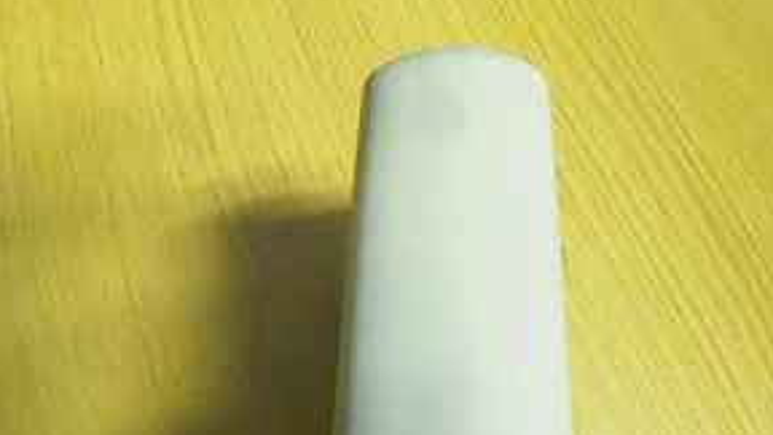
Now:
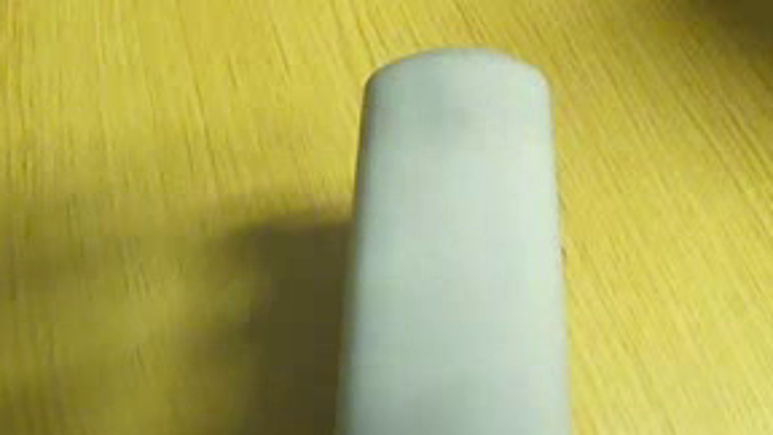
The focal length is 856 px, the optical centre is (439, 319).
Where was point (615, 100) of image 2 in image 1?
hidden
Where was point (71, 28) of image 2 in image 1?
out of view
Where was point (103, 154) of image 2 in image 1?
out of view
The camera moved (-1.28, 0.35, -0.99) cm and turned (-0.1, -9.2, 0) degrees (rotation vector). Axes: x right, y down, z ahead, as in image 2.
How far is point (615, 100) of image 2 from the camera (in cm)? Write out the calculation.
In image 1: hidden, so can't triangulate
Estimated depth ≈ 23.5 cm
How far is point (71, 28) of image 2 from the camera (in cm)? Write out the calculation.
In image 1: out of view, so can't triangulate
Estimated depth ≈ 24.1 cm
